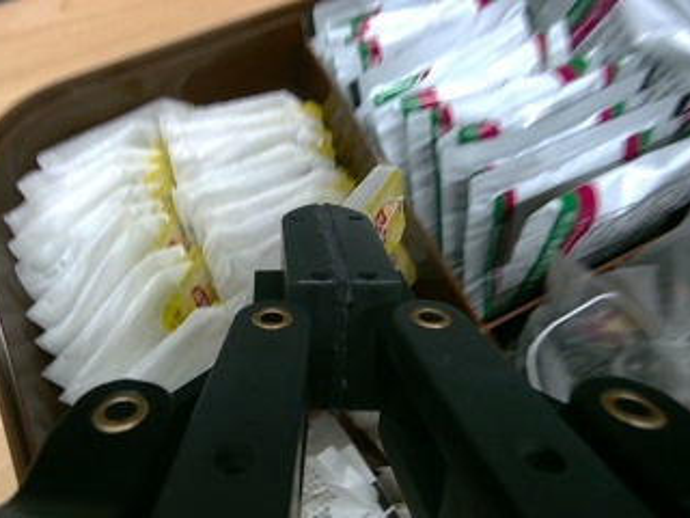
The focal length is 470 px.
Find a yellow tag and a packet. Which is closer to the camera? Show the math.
Yellow tag: pixel (195, 294), depth ≈ 16.0 cm
Packet: pixel (624, 201), depth ≈ 13.7 cm
Compare the depths: 13.7 < 16.0
Closer to the camera: packet
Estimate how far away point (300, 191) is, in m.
0.17
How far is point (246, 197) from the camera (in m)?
0.16
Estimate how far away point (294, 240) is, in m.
0.11
